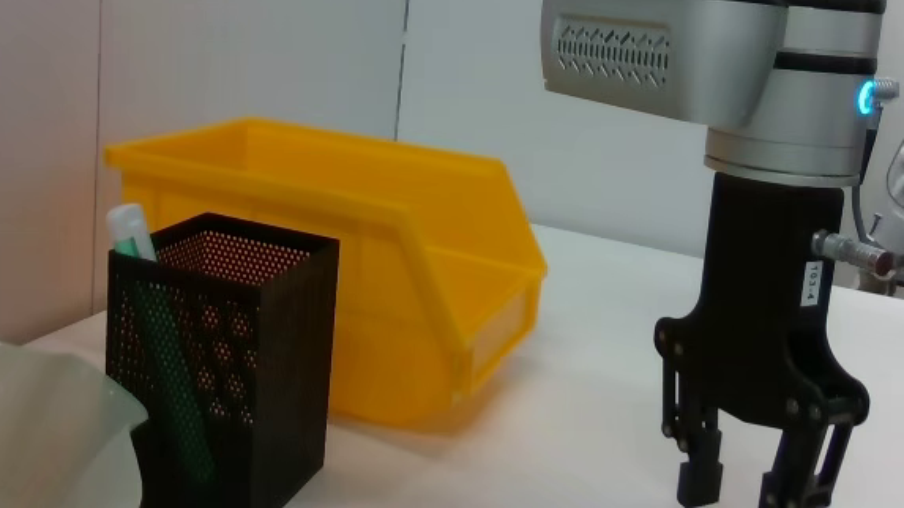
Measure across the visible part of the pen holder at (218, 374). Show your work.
Real size ≈ 9.6 cm
Edge pixels: (107, 358), (331, 365)
Apparent size = √((331 - 107)² + (365 - 358)²) = 224 px
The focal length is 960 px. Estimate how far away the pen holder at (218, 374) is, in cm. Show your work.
Depth = focal length · real size / apparent size = 960 · 9.6 / 224 = 41.1 cm
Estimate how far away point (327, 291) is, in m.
0.421
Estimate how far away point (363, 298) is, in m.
0.473
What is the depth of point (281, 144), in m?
0.625
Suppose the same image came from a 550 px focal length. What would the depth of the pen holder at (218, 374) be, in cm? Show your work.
Depth = focal length · real size / apparent size = 550 · 9.6 / 224 = 23.6 cm
